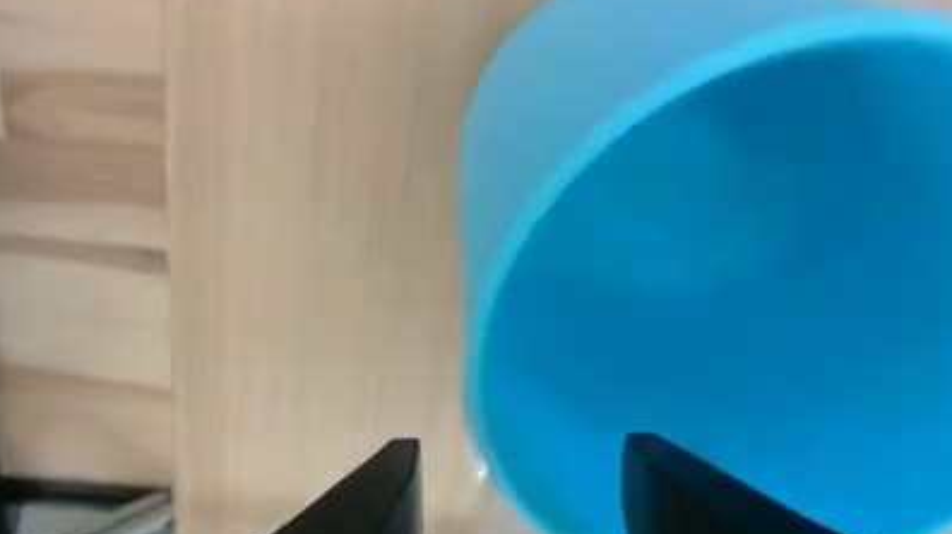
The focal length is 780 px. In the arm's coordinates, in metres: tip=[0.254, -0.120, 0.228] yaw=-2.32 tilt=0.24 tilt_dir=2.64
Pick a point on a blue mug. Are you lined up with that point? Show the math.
Blue mug: at (806, 198)
Going straight down, the gripper lands at: (518, 465)
Error right in the image ≈ 0.069 m
Error up in the image ≈ 0.010 m
Image right, in the arm's axes = (cos(yaw), sin(yaw)) = (cos(-2.32), sin(-2.32)) = (-0.681, -0.732)
Image up, in the arm's axes = (-sin(yaw), cos(yaw)) = (0.732, -0.681)
Move = error right × image right + error up × image up = 0.069 × (-0.681, -0.732) + 0.010 × (0.732, -0.681) = (-0.040, -0.057) m
Target = tip + move = (0.254, -0.120) + (-0.040, -0.057) = (0.214, -0.177) m
Distance to move = √((-0.040)² + (-0.057)²) = 0.070 m
Lined up (within 0.02 m)? 0.070 ≥ 0.02, so no
